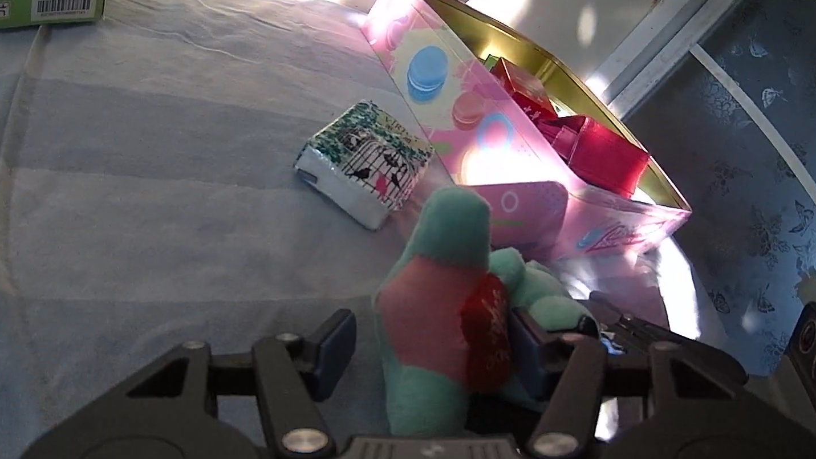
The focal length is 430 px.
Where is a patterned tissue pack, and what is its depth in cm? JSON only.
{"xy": [366, 161], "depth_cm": 20.9}
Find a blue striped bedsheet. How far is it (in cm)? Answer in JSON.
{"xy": [154, 167], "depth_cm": 15.7}
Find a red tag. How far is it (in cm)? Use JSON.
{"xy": [486, 338], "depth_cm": 12.9}
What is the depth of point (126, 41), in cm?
19.1
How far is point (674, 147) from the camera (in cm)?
67.4
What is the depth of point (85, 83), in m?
0.155
